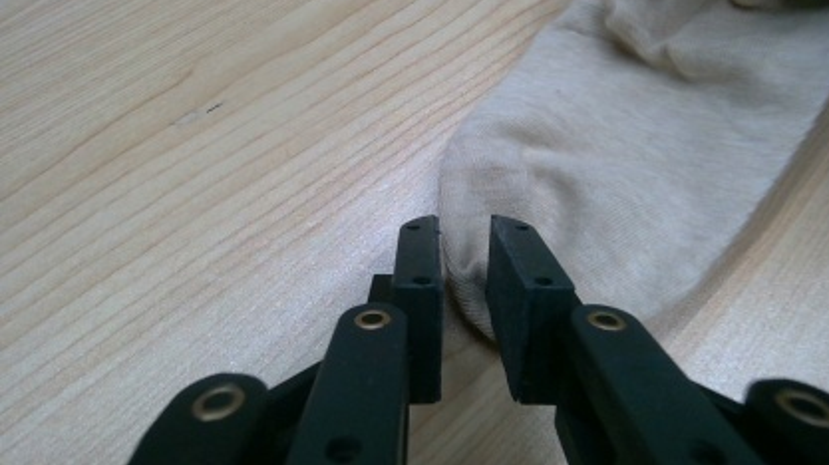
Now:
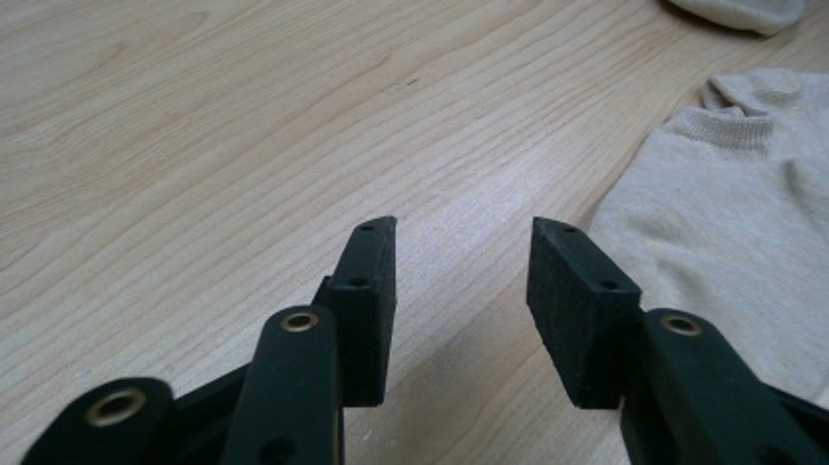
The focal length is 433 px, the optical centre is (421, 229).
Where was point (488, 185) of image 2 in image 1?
[283, 263]
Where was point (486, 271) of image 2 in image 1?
hidden
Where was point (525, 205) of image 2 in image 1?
[330, 293]
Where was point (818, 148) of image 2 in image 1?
[744, 183]
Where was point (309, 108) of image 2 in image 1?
[68, 155]
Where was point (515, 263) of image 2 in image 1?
hidden
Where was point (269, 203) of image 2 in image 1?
out of view
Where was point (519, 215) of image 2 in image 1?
[318, 310]
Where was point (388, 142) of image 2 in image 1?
[163, 201]
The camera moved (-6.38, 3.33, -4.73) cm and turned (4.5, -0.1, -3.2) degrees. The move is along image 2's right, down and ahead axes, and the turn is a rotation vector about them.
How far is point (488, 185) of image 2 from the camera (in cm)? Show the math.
Same point in image 1: (283, 263)
Lens distortion: small
Without the rotation = (283, 263) rotated by (-4.5, 0.1, 3.2) degrees = (280, 290)
Shift in x = 280 - 488 = -208 px
Pixels from centre = 280 - 421 = -141 px
Depth = (focal length · move right - pixels from centre · move ahead) / shift = (433 · (-6.38) - (-141) · (-4.73)) / (-208) = (-2762.54 - 666.93) / (-208) = -3429.47 / (-208) = 16.5 cm
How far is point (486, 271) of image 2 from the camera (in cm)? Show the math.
Same point in image 1: hidden, so can't triangulate
Depth by eye ≈ 14.6 cm
